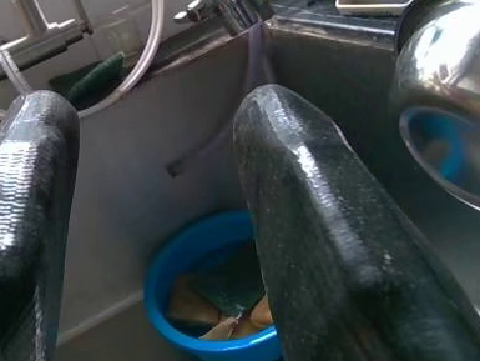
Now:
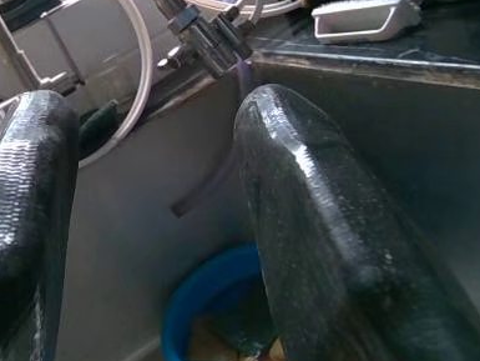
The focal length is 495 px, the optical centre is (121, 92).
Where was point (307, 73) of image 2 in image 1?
[322, 43]
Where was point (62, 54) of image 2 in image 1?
[73, 0]
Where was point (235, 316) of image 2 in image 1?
[219, 277]
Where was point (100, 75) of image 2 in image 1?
[109, 26]
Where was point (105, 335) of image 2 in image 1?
[88, 284]
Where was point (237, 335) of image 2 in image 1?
[220, 295]
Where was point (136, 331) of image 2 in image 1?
[119, 283]
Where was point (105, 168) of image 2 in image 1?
[105, 120]
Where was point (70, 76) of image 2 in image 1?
[78, 24]
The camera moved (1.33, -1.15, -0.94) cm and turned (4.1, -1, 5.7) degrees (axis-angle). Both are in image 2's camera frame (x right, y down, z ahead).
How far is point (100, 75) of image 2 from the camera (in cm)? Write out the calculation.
Match in image 1: (109, 26)
Lens distortion: small
Without the rotation = (109, 26) rotated by (-4.1, 1, -5.7) degrees = (113, 63)
Shift in x = 113 - 100 = 13 px
Pixels from centre = 113 - 121 = -8 px
Depth = (focal length · move right - pixels from centre · move ahead) / shift = (495 · 1.33 - (-8) · (-0.94)) / 13 = (658.35 - 7.52) / 13 = 650.83 / 13 = 50.1 cm
